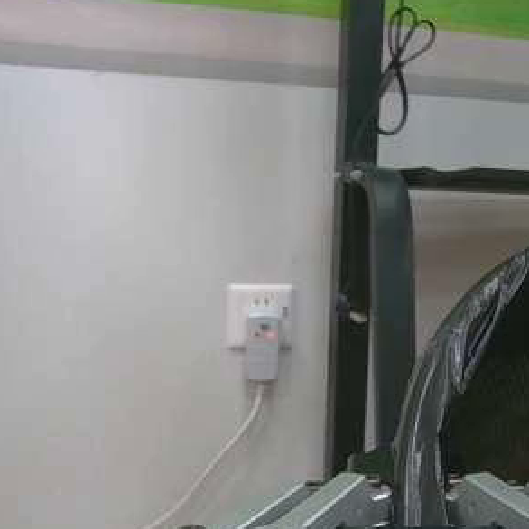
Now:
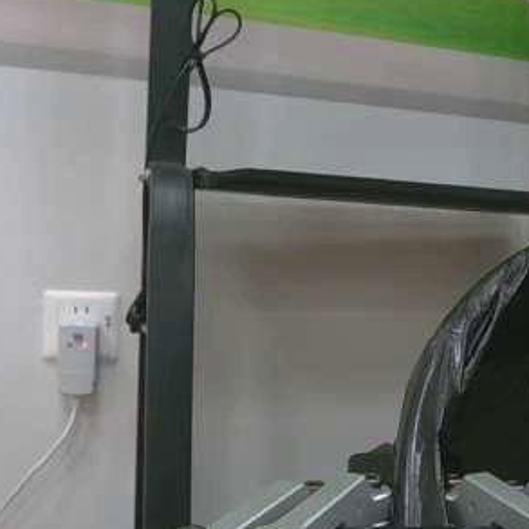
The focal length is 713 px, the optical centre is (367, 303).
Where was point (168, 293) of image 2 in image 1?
[389, 284]
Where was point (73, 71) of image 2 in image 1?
[253, 80]
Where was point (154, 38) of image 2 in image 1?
[349, 49]
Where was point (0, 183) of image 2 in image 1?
[191, 187]
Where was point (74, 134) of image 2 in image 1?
[255, 139]
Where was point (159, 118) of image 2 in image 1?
[355, 122]
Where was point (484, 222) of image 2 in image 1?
out of view
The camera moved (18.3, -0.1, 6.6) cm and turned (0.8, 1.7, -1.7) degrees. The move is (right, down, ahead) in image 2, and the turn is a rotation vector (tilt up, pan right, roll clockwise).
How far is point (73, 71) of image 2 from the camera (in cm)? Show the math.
Match in image 1: (253, 80)
Lens distortion: small
Corrected for the turn = (253, 80) rotated by (-0.8, -1.7, 1.7) degrees = (238, 86)
Shift in x = 238 - 73 = 165 px
Pixels from centre = 238 - 367 = -129 px
Depth = (focal length * move right - pixels from centre * move ahead) / shift = (713 * 18.3 - (-129) * 6.6) / 165 = (13047.9 - (-851.4)) / 165 = 13899.3 / 165 = 84.2 cm
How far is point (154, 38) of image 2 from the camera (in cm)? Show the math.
Match in image 1: (349, 49)
Lens distortion: small
Corrected for the turn = (349, 49) rotated by (-0.8, -1.7, 1.7) degrees = (335, 59)
Shift in x = 335 - 154 = 181 px
Pixels from centre = 335 - 367 = -32 px
Depth = (focal length * move right - pixels from centre * move ahead) / shift = (713 * 18.3 - (-32) * 6.6) / 181 = (13047.9 - (-211.2)) / 181 = 13259.1 / 181 = 73.3 cm
